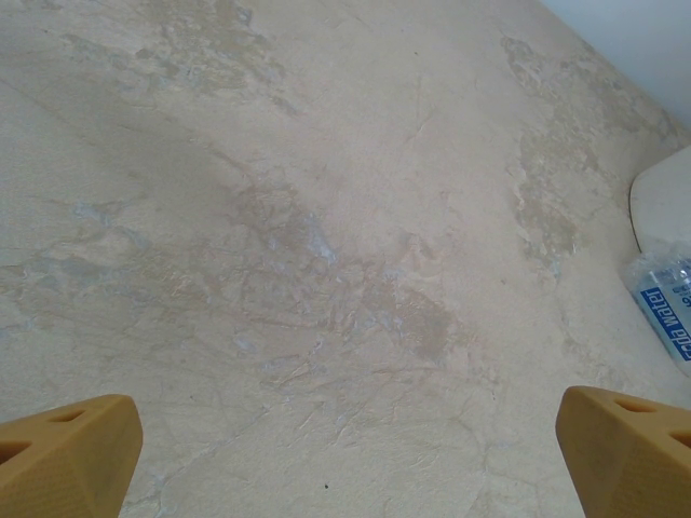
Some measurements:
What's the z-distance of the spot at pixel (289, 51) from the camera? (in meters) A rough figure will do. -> 0.31m
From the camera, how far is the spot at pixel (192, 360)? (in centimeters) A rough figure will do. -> 20cm
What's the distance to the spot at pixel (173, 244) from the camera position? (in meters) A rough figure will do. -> 0.22m
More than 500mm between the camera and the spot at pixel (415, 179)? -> no
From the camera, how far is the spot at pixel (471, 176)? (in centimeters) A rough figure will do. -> 35cm
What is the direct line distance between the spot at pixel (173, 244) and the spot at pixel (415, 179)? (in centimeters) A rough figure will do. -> 18cm
